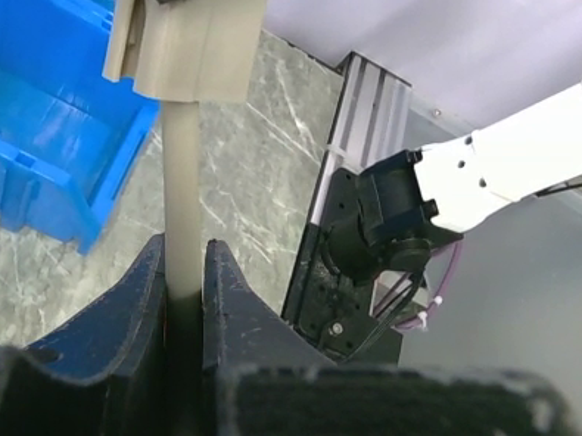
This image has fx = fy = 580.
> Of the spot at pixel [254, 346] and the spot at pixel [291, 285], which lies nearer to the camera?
the spot at pixel [254, 346]
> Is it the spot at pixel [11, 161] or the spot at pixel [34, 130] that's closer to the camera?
the spot at pixel [11, 161]
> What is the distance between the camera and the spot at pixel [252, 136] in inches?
24.1 inches
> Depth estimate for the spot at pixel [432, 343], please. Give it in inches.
24.1 inches
